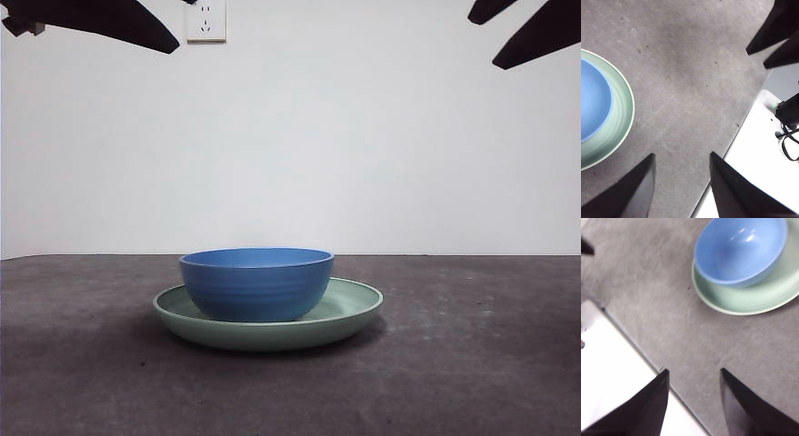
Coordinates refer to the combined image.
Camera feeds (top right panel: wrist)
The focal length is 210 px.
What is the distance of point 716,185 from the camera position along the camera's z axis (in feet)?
0.342

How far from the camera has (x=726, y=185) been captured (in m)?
0.087

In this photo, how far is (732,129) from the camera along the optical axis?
0.420 metres

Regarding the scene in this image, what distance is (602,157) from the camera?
0.840 ft

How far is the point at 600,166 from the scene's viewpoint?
28.9 cm

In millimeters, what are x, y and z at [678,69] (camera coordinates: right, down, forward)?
(-24, -84, 432)

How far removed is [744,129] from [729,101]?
67 mm

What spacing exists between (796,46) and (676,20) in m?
0.391

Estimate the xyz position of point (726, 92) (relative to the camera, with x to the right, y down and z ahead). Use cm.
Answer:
(8.2, -3.8, 46.3)

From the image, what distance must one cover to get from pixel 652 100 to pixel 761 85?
29.7cm

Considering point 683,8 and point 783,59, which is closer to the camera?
point 783,59

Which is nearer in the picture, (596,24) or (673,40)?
(596,24)

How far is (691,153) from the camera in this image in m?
0.358

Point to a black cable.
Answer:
(791, 145)

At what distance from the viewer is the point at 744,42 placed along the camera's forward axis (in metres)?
0.585

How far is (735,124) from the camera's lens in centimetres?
43.0

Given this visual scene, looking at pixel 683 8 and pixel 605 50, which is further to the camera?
pixel 683 8

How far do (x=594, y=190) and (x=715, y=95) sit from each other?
0.285 meters
